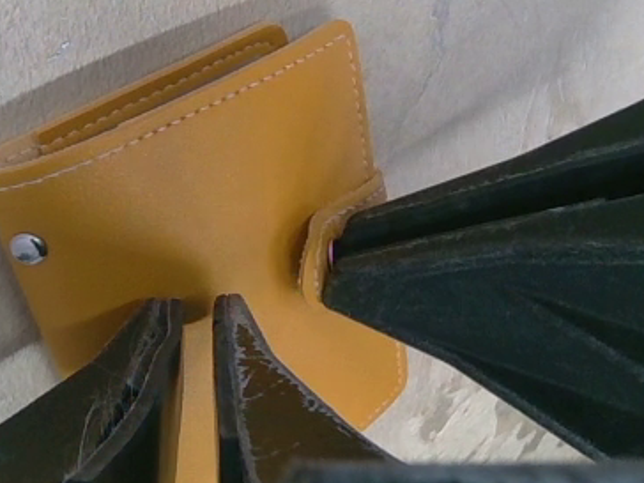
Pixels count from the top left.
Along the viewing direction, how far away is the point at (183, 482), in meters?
0.166
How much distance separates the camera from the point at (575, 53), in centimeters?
23.9
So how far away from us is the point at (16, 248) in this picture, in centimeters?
12.8
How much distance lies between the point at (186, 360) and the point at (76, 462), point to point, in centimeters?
8.6
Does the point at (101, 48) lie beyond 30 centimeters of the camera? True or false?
False.
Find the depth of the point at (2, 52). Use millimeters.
124
